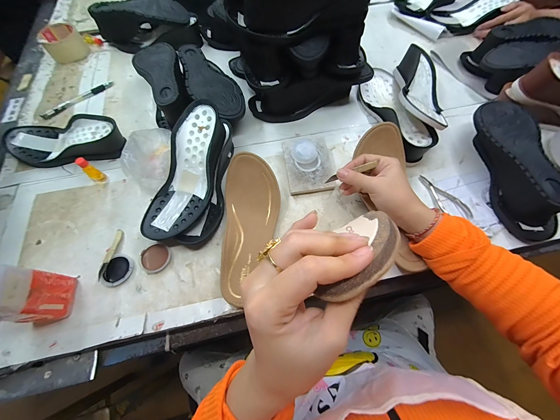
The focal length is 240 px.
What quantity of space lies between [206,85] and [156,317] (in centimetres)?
39.6

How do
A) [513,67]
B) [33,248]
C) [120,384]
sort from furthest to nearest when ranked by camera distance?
1. [120,384]
2. [513,67]
3. [33,248]

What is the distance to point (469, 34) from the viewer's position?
2.032 ft

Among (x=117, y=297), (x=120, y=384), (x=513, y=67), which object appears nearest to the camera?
(x=117, y=297)

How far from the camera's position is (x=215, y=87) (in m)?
0.442

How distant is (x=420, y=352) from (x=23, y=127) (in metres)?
0.902

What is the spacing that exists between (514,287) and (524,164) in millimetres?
207

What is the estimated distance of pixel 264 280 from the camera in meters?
0.150

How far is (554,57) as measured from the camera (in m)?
0.387

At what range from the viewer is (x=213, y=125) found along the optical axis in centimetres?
37.0

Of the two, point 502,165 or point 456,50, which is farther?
point 456,50

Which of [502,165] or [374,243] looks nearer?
[374,243]

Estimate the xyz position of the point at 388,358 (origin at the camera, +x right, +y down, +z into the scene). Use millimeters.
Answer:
(195, 268, 434)

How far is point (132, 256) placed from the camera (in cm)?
36.9

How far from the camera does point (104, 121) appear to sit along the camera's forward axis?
43.0 cm

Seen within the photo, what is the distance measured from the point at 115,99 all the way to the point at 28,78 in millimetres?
264

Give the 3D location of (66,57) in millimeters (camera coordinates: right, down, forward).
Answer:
(-520, -371, 586)

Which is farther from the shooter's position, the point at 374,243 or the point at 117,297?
the point at 117,297

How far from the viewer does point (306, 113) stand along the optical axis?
49.6 centimetres

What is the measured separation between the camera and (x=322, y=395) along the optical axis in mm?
290

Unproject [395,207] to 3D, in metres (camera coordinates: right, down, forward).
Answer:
(0.150, -0.004, 0.312)

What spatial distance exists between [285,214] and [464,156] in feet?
1.168

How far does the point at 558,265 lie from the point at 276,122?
164.4 cm
